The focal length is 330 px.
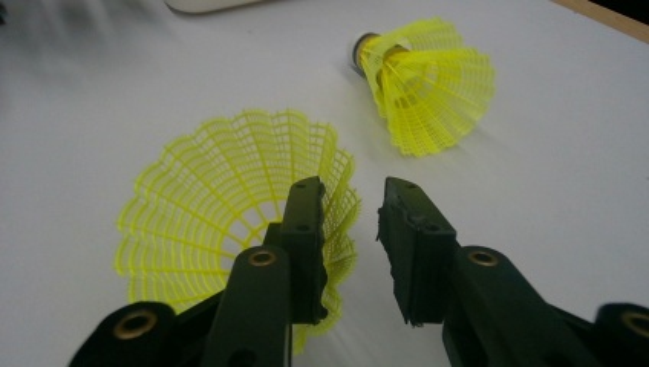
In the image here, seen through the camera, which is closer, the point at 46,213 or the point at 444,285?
the point at 444,285

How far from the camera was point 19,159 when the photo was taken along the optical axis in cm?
18.7

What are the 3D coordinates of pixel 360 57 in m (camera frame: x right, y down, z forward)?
(0.026, -0.088, 0.232)

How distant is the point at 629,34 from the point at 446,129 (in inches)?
11.35

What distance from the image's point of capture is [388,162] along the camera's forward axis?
197 millimetres

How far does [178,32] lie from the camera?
10.90 inches

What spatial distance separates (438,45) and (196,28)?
0.661ft

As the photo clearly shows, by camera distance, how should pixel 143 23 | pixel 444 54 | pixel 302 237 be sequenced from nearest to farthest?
pixel 302 237
pixel 444 54
pixel 143 23

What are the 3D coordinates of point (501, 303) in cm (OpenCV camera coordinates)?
(3.1, 2.1, 5.7)

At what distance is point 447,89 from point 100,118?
0.722ft

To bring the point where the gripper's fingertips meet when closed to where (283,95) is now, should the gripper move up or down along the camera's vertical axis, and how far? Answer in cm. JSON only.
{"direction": "up", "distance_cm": 6.8}

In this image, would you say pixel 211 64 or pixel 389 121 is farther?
pixel 211 64

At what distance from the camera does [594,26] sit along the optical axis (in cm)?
31.4

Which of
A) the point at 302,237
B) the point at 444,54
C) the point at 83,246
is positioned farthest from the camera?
the point at 444,54

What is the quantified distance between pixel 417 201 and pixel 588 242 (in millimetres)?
141

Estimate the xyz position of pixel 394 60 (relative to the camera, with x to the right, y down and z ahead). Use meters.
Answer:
(0.042, -0.073, 0.196)

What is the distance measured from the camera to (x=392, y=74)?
19.6cm

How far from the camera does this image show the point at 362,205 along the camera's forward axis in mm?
177

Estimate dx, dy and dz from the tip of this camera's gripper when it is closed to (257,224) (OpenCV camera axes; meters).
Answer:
(-0.042, 0.014, 0.053)

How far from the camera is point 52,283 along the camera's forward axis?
14.5 cm

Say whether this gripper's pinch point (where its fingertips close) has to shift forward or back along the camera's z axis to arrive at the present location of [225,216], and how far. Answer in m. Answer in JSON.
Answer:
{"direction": "forward", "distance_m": 0.050}

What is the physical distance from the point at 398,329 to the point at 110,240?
140 millimetres

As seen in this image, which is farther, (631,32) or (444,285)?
(631,32)

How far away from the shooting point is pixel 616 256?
16.6 centimetres

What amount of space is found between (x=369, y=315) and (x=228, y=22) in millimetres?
268

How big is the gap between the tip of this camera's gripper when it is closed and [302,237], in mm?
41

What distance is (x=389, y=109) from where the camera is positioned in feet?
0.650
